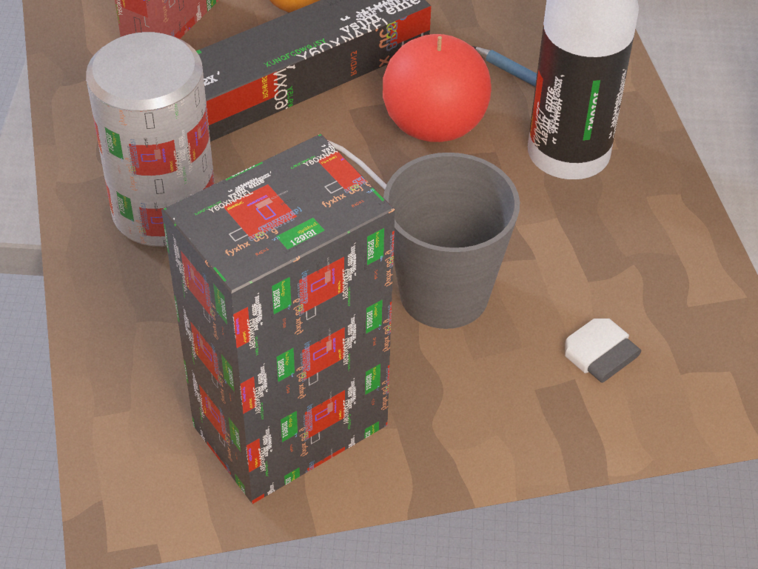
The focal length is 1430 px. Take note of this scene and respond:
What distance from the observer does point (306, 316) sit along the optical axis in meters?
0.682

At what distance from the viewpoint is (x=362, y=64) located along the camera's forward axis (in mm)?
984

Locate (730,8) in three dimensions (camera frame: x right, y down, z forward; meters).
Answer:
(0.257, -0.202, 1.047)

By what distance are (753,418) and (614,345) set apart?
88mm

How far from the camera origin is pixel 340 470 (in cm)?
78.5

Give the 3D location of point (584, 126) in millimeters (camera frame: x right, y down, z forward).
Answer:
(128, -99, 895)

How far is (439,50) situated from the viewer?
91.1cm

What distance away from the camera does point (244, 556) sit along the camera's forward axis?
1.520m

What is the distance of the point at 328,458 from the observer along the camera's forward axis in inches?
31.01

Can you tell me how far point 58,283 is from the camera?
86.8 centimetres

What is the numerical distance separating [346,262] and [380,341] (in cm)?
7.9

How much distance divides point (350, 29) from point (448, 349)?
9.95 inches

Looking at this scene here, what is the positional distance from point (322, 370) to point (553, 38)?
269mm

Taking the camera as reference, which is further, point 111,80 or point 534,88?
point 534,88

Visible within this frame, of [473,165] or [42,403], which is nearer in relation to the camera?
[473,165]

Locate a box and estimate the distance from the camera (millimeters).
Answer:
[284,312], 669 millimeters

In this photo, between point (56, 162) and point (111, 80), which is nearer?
point (111, 80)

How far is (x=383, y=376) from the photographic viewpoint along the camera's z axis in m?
0.765
